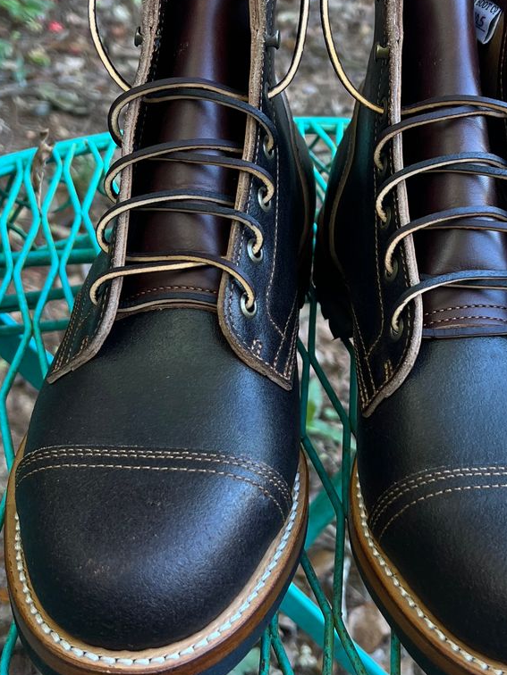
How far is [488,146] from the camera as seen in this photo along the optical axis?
2.61 ft

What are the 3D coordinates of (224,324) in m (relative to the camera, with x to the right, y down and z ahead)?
(-0.02, -0.01, 0.72)

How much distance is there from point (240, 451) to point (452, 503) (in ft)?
0.50

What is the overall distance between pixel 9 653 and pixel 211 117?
45cm

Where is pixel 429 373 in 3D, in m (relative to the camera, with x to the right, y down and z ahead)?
(0.13, 0.03, 0.70)

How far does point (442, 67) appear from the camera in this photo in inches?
30.9

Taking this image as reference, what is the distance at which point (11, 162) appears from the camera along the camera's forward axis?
1.14 metres

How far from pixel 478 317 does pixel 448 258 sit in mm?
58

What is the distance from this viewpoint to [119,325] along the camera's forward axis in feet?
2.45

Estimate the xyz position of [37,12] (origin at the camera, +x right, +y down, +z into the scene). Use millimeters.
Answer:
(-559, -850, 2486)

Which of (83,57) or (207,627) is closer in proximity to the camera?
(207,627)

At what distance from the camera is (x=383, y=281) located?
78cm

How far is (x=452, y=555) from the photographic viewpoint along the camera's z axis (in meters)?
0.61

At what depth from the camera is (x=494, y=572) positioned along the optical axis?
0.59m

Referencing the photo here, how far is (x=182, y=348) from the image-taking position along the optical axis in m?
0.71

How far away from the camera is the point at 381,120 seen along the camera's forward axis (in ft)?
2.71

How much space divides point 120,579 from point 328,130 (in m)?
0.80

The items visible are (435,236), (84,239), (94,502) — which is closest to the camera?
(94,502)

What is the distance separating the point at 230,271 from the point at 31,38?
188cm

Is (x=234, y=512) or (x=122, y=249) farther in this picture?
(x=122, y=249)

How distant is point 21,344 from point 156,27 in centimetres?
34

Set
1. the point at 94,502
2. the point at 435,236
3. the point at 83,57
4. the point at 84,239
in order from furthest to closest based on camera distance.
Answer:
the point at 83,57 → the point at 84,239 → the point at 435,236 → the point at 94,502
